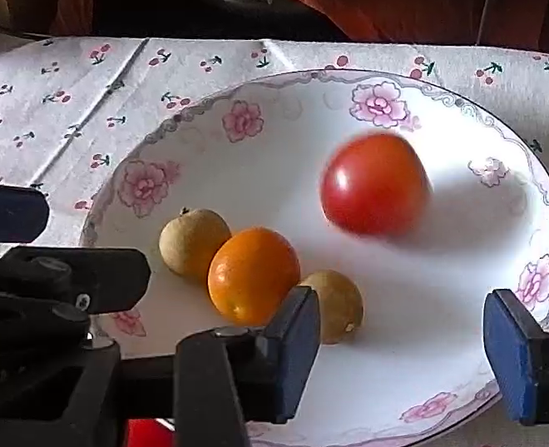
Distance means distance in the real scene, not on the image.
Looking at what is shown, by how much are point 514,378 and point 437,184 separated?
0.167 meters

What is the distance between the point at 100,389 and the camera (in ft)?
0.269

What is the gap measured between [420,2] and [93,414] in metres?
0.364

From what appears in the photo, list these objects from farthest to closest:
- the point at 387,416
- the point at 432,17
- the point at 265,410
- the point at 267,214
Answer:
1. the point at 432,17
2. the point at 267,214
3. the point at 387,416
4. the point at 265,410

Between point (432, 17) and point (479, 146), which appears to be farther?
point (432, 17)

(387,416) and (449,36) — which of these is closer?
(387,416)

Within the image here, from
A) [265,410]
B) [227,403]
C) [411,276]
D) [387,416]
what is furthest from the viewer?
[411,276]

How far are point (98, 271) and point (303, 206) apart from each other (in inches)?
4.80

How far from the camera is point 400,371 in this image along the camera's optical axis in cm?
20.8

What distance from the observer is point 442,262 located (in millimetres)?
236

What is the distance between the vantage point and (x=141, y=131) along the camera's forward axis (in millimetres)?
324

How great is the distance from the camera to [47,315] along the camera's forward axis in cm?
11.7

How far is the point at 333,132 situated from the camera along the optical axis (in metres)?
0.284

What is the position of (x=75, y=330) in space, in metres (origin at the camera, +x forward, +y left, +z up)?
(0.121, 0.041, -0.022)

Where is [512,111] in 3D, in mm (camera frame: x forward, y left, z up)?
(278, -113, 53)

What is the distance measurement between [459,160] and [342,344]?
0.318 feet

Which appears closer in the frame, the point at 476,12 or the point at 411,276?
the point at 411,276

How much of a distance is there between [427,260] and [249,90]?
0.374 feet

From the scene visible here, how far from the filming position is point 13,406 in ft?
0.265

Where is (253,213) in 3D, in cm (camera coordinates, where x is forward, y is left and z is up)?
(26.8, 0.9, 0.4)

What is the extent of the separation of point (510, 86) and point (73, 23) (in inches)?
12.19

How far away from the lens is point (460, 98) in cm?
25.7

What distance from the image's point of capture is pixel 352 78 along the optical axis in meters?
0.280
